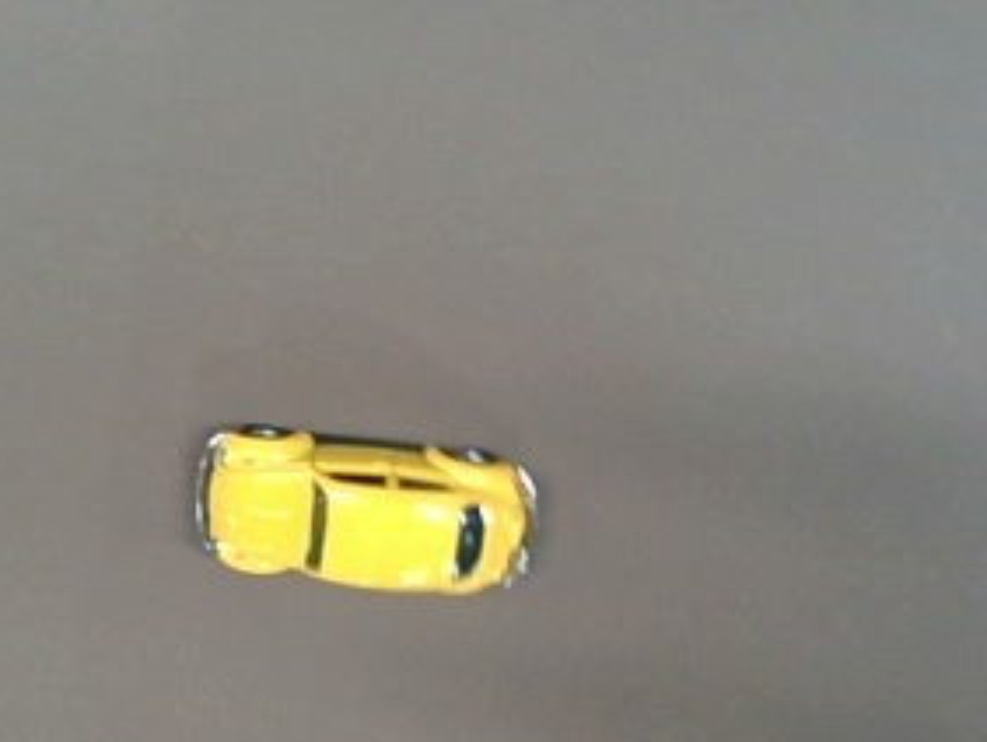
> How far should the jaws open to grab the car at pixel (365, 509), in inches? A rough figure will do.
2 inches
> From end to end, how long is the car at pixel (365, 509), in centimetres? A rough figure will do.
11 centimetres
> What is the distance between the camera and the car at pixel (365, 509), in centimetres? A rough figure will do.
43 centimetres
